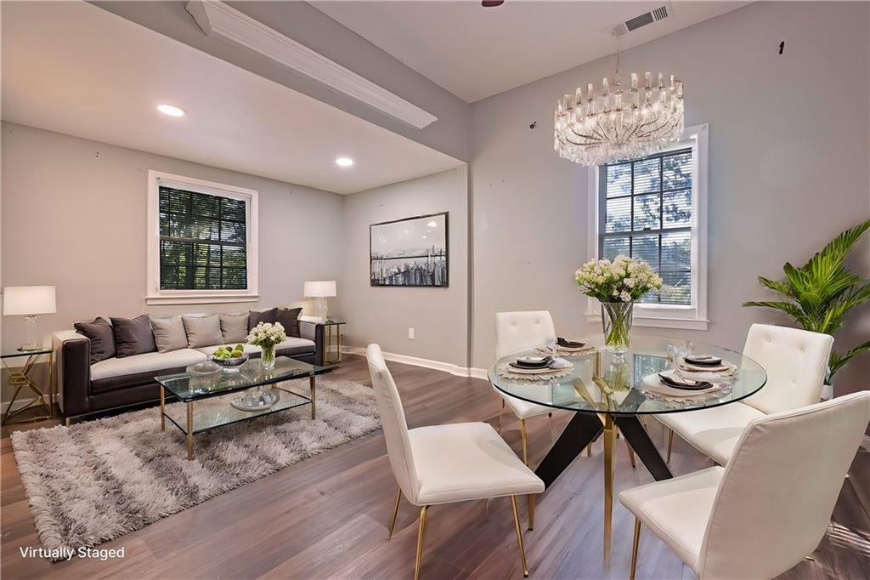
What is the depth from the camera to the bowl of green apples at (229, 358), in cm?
293.6
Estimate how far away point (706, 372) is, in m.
1.72
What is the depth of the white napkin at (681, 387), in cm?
153.4
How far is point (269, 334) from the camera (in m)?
3.00
